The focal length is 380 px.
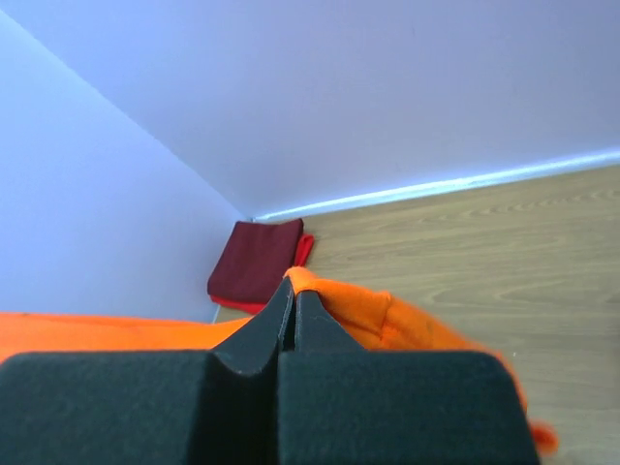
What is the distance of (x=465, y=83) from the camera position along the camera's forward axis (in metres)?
0.595

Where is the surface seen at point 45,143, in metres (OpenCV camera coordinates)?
(-0.526, -0.178, 0.739)

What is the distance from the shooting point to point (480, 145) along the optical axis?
0.689m

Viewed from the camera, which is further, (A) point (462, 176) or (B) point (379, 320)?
(A) point (462, 176)

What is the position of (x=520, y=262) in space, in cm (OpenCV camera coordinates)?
(33.3, 4.4, 60.5)

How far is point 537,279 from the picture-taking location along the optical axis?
1.888 ft

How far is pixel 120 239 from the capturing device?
83.6 cm

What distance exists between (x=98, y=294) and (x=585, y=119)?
94.9 cm

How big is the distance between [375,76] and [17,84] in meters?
0.668

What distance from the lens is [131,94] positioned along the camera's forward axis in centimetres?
81.9

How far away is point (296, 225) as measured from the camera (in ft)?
2.917

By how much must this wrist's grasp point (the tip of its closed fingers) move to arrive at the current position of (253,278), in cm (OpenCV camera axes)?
(-13.1, 8.2, 73.1)

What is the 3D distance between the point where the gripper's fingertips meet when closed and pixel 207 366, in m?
0.111

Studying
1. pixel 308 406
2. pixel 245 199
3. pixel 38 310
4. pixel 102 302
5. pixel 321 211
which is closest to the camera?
pixel 308 406

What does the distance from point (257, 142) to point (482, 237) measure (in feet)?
1.660

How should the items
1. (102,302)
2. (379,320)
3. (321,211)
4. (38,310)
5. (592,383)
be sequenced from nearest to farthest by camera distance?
(379,320) < (592,383) < (38,310) < (102,302) < (321,211)

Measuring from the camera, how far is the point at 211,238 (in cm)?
103.6

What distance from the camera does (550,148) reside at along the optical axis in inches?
25.74

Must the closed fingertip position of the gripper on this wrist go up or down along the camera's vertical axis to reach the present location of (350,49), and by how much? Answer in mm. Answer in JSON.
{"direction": "up", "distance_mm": 312}

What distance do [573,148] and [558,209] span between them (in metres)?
0.116

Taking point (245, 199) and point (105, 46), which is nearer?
point (105, 46)

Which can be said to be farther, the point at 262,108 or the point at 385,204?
the point at 385,204

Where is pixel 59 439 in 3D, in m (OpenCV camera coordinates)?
(-0.020, 0.016, 0.030)

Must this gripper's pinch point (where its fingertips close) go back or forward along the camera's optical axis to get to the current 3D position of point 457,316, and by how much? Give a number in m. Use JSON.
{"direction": "forward", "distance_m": 0.465}

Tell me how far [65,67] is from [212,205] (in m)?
0.449

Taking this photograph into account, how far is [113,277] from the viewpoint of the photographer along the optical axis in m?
0.816

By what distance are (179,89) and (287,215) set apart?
1.349ft
